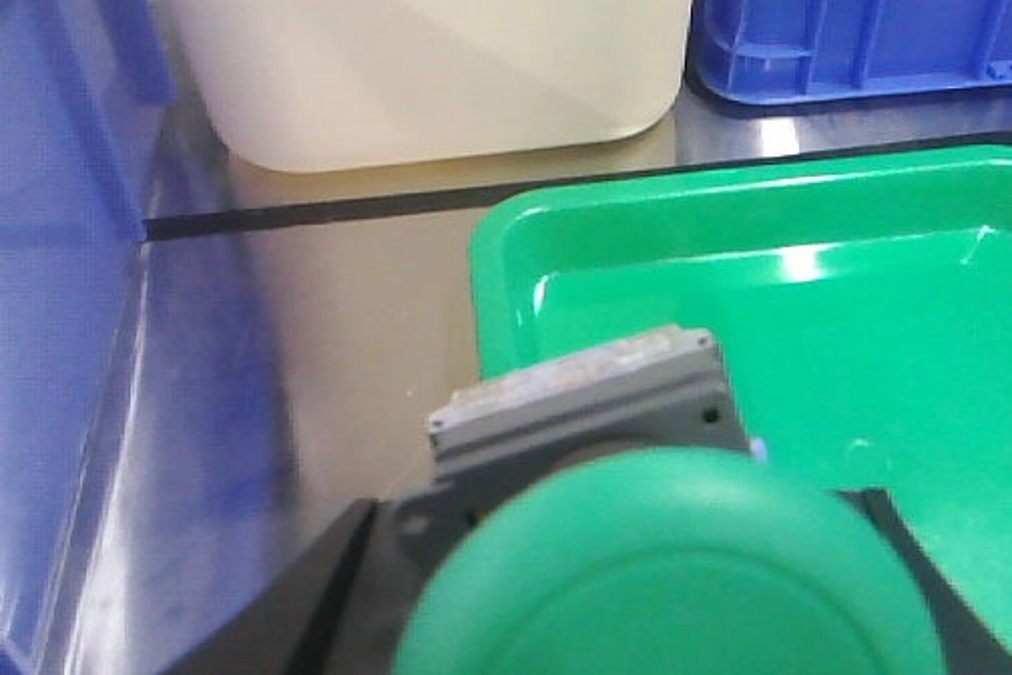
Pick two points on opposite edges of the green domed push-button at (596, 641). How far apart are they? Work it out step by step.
Real size ≈ 4.0 cm
Endpoints: (402, 641), (936, 641)
Size in the image = 936 − 402 = 534 px
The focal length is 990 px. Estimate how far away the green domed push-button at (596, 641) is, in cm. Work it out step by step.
Distance = focal length × real size ÷ size in the image = 990 × 4.0 ÷ 534 = 7.4 cm
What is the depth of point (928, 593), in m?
0.09
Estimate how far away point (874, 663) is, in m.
0.07
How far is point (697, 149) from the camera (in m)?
0.48
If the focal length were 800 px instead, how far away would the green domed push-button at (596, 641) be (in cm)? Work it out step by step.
Distance = focal length × real size ÷ size in the image = 800 × 4.0 ÷ 534 = 6.0 cm
